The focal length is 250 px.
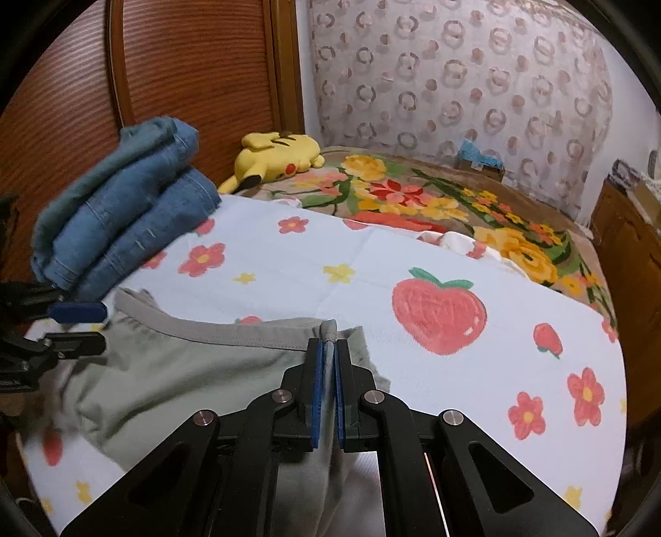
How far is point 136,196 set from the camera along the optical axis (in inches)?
8.34

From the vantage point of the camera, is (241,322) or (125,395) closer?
(125,395)

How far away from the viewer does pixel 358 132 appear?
1733mm

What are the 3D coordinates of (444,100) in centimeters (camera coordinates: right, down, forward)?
(75.7, -117.7, 125.3)

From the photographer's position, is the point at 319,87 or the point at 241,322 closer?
the point at 241,322

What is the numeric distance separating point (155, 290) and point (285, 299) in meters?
0.136

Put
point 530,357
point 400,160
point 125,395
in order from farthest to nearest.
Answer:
point 400,160 > point 530,357 > point 125,395

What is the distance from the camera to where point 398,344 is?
16.8cm

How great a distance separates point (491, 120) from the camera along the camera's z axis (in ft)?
3.802

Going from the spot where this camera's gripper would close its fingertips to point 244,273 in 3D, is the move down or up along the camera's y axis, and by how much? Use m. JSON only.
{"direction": "up", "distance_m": 0.045}

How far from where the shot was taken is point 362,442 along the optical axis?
6.5cm

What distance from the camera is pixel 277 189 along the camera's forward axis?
0.819 meters

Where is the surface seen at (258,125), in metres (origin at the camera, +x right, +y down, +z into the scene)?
(-0.287, -0.663, 0.930)

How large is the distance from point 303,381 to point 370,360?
83mm

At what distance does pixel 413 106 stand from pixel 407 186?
99.2cm

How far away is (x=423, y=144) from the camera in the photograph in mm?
1535

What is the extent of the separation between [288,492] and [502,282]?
23.1 cm

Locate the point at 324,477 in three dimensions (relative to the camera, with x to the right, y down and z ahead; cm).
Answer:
(-0.1, 8.7, 9.3)

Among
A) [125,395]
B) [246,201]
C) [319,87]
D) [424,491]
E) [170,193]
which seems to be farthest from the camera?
[319,87]

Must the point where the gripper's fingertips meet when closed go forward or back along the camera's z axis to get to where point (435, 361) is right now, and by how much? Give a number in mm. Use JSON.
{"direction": "forward", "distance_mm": 27}

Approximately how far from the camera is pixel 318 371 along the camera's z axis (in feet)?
0.307

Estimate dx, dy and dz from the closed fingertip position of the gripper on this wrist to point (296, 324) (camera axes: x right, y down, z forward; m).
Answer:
(-0.019, -0.012, 0.022)

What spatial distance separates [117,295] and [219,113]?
0.880 metres

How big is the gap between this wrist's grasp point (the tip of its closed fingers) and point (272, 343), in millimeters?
36

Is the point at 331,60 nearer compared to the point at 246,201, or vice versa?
the point at 246,201

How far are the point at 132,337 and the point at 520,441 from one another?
0.269 m

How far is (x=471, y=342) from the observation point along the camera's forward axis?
163 mm
